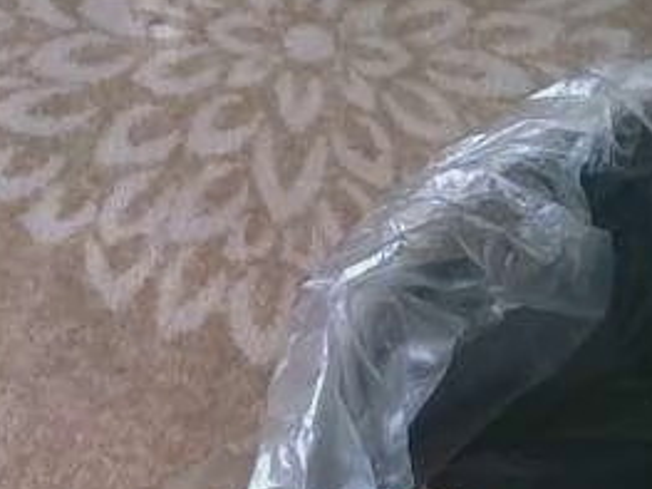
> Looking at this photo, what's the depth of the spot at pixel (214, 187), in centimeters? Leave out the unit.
57
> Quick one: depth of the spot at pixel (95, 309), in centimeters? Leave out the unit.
51
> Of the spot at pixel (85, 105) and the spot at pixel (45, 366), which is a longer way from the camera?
spot at pixel (85, 105)
